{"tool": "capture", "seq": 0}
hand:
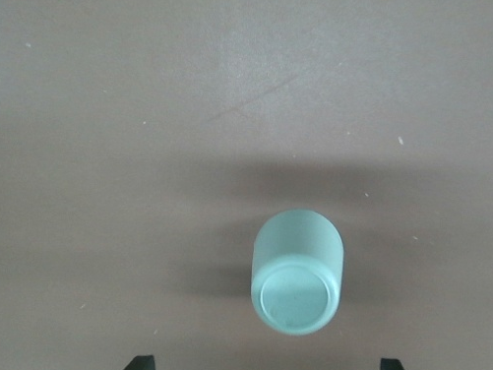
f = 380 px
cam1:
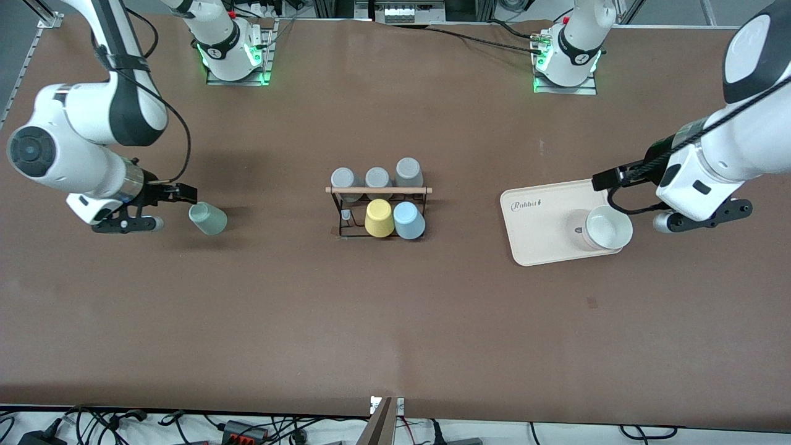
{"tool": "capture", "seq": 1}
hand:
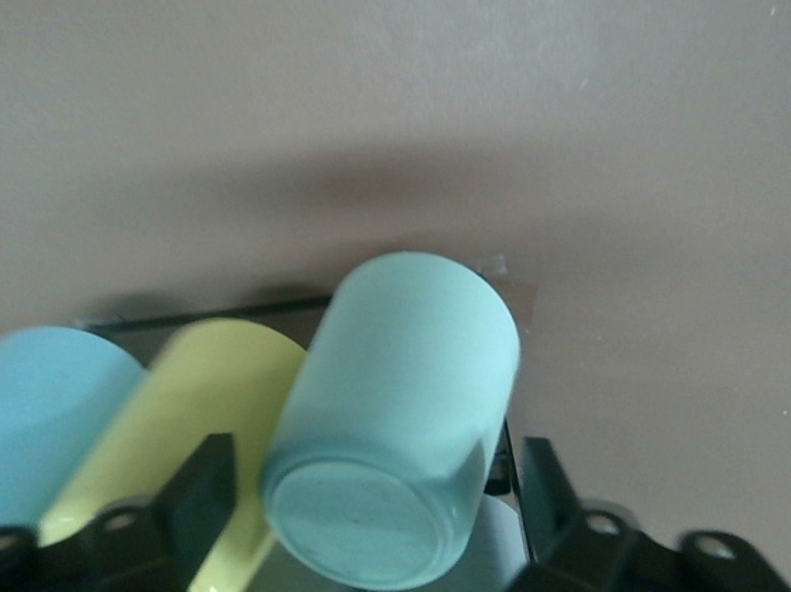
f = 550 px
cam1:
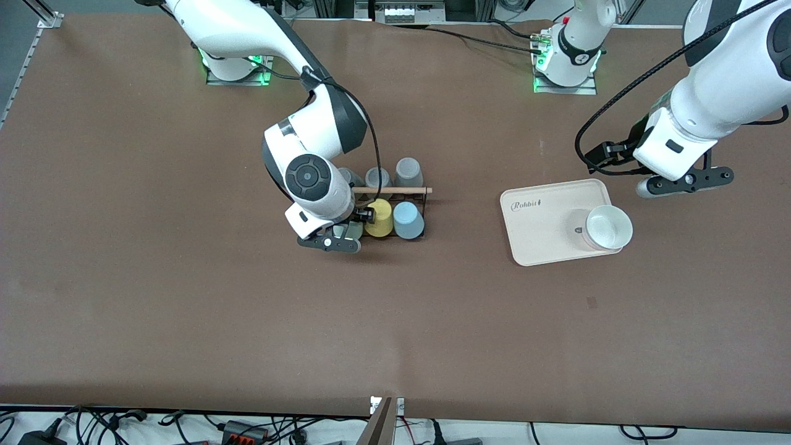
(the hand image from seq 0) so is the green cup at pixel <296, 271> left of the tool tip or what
no
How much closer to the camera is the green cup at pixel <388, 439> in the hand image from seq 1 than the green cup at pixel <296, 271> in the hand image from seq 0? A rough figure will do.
9 centimetres
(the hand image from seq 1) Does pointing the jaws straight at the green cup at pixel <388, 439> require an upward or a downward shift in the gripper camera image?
up
